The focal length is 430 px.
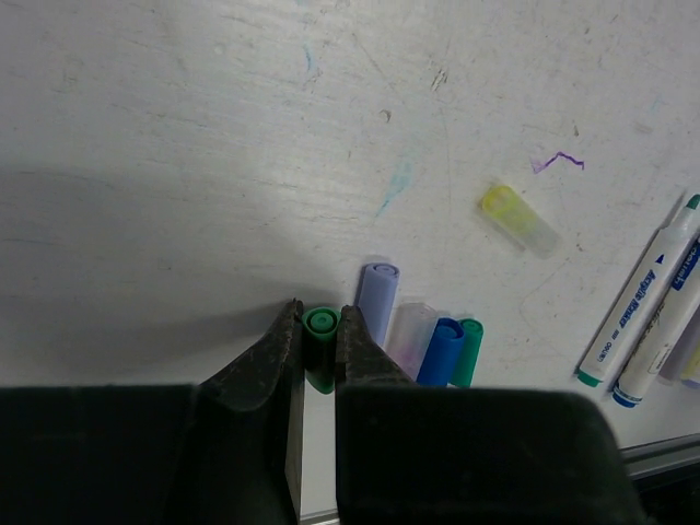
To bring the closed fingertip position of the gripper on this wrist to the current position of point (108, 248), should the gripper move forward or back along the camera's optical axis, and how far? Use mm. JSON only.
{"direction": "back", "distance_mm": 32}

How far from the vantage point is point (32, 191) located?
0.105m

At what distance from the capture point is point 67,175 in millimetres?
106

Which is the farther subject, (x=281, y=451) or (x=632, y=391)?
(x=632, y=391)

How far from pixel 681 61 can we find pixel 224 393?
20.3 cm

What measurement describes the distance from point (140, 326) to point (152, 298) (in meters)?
0.011

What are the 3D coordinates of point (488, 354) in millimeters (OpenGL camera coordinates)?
(70, -42, -206)

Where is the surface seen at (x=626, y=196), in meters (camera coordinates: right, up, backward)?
(0.127, 0.031, -0.189)

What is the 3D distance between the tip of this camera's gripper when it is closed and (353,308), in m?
0.015

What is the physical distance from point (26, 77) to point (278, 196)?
65 mm

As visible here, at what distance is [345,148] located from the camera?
130mm

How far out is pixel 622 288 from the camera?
0.223 meters

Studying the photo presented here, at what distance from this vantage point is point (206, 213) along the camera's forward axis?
123 millimetres

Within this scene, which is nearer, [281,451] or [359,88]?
[281,451]

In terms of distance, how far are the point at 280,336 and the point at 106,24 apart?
8.3 cm

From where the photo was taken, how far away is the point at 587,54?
0.480ft

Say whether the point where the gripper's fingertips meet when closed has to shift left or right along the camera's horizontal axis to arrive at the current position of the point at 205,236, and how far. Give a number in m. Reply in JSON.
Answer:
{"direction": "left", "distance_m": 0.035}

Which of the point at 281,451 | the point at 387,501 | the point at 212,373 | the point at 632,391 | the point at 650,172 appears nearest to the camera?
the point at 387,501

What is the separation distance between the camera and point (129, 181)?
0.112 m

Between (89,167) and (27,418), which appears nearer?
(27,418)

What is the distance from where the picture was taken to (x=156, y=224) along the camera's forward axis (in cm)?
12.0

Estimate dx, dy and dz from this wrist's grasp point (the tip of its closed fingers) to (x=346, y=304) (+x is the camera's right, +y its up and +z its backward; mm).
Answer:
(7, 3, -9)

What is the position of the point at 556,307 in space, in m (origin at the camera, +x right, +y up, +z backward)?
(0.105, -0.020, -0.209)

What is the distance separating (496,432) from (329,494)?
0.206 m

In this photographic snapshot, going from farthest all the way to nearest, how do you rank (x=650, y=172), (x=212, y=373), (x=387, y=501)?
(x=650, y=172) > (x=212, y=373) > (x=387, y=501)

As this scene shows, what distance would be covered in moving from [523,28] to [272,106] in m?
0.083

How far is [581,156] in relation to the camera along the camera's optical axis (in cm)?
16.8
